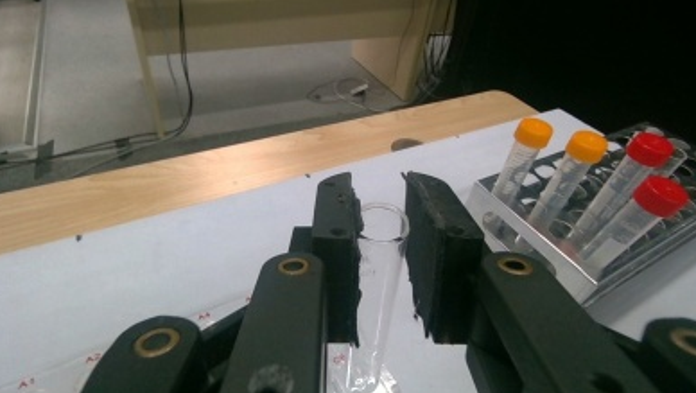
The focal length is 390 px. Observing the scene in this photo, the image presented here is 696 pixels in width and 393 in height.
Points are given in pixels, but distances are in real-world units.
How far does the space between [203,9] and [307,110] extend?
25.61 inches

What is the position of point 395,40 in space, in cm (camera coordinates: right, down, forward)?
(21.7, -71.7, 180.1)

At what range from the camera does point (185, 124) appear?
1.59 meters

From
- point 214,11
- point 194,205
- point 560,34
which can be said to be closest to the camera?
point 194,205

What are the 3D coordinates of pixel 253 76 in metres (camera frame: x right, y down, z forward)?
(-0.493, -0.628, 2.031)

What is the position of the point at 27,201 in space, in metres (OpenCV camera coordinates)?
(-0.290, 0.005, 0.343)

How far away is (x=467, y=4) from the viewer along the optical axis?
52.48 inches

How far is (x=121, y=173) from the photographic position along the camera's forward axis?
1.263ft

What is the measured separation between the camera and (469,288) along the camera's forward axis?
0.08 metres

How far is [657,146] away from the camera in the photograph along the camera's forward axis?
0.23 meters

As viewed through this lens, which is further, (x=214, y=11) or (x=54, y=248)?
(x=214, y=11)

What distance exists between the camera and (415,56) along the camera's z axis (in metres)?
1.77

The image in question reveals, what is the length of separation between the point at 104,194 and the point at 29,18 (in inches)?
107.90

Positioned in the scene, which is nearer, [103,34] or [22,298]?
[22,298]

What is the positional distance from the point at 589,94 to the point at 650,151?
1038 millimetres

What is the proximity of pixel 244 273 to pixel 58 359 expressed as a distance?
12.3 cm

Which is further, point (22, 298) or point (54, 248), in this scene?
point (54, 248)

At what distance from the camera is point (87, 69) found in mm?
1902

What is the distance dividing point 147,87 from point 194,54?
81.4cm

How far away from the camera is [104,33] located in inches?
88.60

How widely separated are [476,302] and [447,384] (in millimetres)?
201

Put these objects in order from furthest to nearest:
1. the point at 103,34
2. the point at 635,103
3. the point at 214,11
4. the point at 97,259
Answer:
the point at 103,34 > the point at 214,11 > the point at 635,103 > the point at 97,259

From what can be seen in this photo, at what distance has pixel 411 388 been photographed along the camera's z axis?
0.24 m
